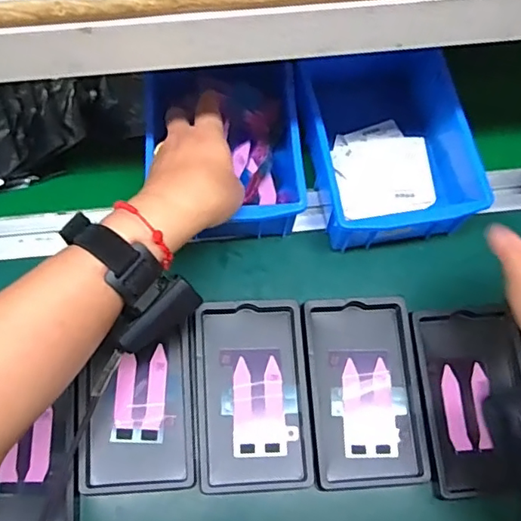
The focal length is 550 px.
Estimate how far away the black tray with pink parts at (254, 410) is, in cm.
46.8
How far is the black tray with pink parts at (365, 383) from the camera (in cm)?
47.0
